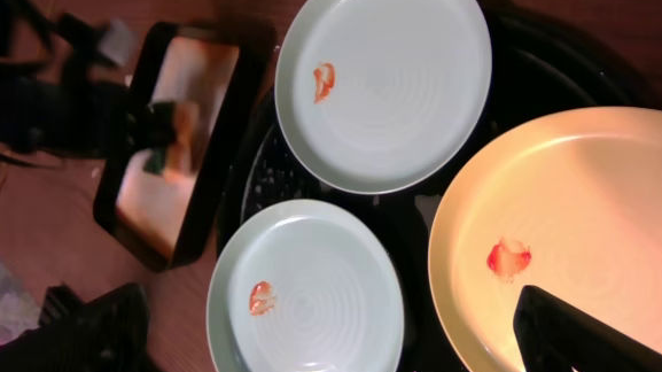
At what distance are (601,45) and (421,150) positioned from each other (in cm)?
13.4

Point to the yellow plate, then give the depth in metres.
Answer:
(583, 194), 0.225 metres

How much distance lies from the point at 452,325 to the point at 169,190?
0.357m

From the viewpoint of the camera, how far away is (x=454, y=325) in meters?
0.250

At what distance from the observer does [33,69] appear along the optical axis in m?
0.300

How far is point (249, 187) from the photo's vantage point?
38.8cm

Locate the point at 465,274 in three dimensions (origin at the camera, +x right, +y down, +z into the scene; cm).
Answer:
(9.4, 6.2, 26.1)

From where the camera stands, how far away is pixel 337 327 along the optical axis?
30.6 cm

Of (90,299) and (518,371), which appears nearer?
(518,371)

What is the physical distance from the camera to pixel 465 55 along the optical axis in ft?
0.881

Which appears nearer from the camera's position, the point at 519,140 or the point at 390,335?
the point at 519,140

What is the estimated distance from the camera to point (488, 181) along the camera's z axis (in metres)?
0.255

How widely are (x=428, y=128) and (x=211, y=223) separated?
260 millimetres

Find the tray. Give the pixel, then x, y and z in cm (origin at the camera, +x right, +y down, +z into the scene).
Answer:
(417,211), at (6.7, 2.0, 29.3)

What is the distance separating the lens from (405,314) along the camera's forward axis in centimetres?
27.3

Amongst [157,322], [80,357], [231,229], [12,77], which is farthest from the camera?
[157,322]

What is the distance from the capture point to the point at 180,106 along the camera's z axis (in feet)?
1.431

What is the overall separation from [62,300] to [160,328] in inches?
8.87

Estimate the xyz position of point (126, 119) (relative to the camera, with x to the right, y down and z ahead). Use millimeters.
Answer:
(-193, -62, 347)
